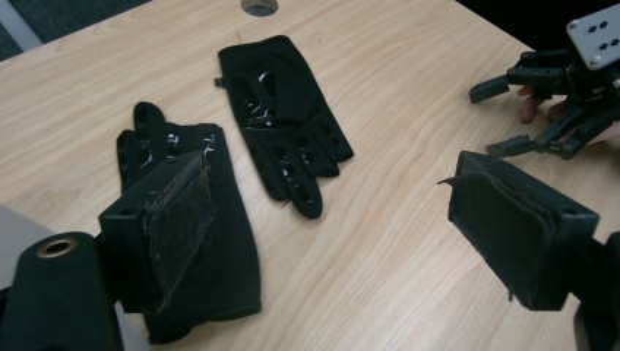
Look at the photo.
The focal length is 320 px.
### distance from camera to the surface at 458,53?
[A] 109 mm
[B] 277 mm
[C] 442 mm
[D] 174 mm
C

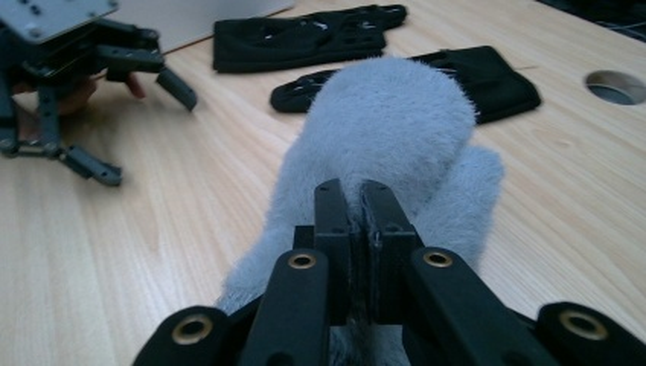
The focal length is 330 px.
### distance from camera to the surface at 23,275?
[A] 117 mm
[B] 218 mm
B

